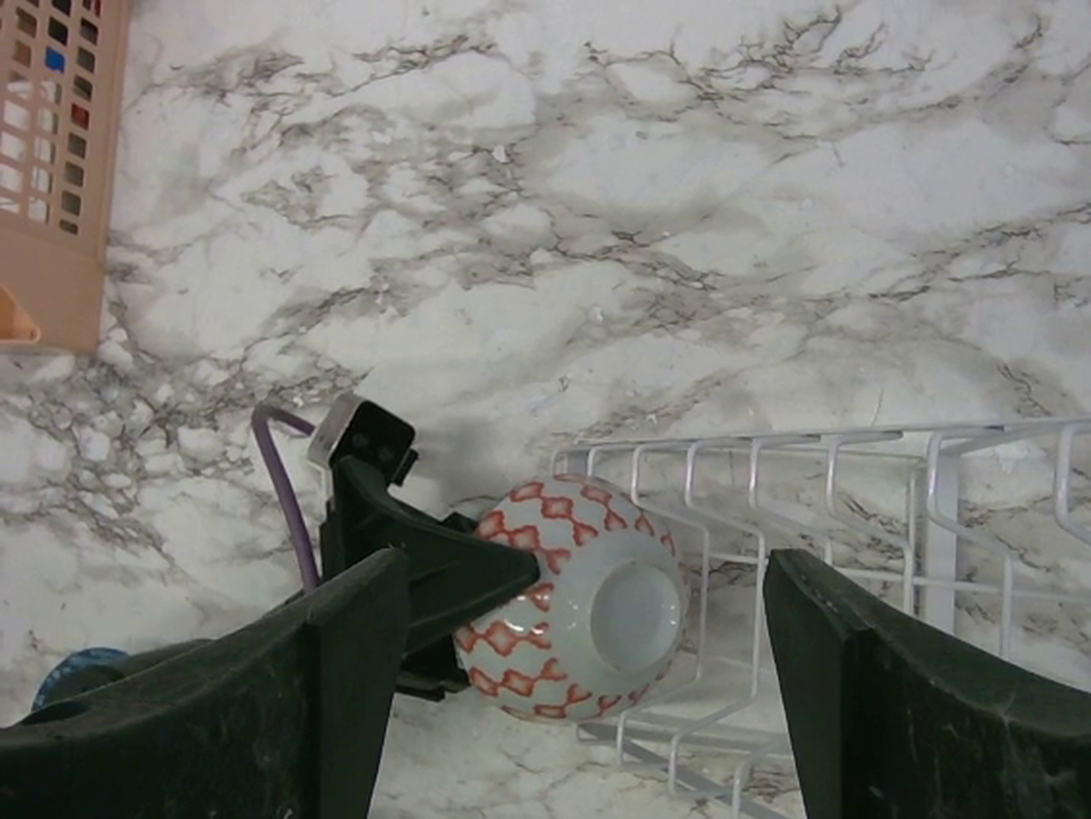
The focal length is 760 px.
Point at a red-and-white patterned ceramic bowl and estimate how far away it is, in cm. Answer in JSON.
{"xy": [572, 651], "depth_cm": 30.5}
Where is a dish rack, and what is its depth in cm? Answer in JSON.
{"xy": [1066, 545], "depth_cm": 37.5}
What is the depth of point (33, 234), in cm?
49.7
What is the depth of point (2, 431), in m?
0.565
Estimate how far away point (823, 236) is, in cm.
41.4
